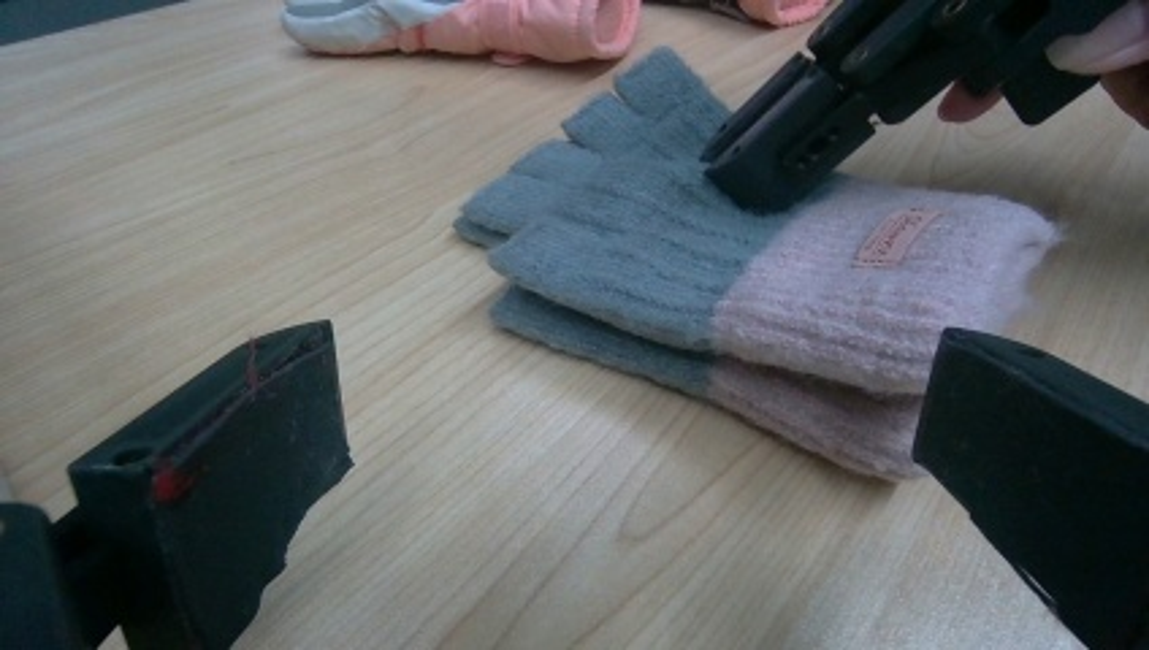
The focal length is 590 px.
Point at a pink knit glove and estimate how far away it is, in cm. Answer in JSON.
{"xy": [556, 31], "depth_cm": 27.8}
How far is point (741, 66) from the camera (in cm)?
30.3
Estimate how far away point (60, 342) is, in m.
0.172
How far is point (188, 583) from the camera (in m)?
0.057
